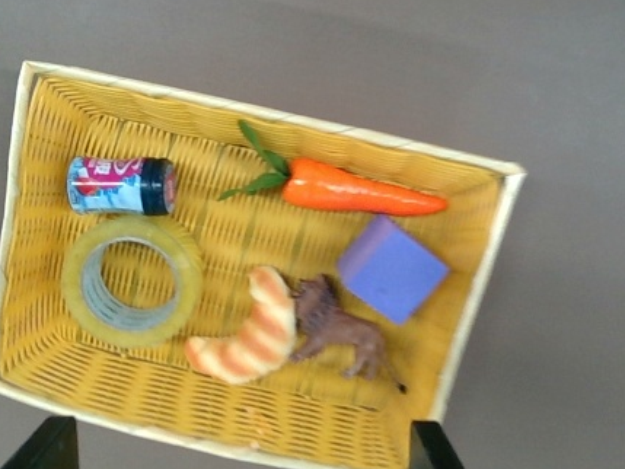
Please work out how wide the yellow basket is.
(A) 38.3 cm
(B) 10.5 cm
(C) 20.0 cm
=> A
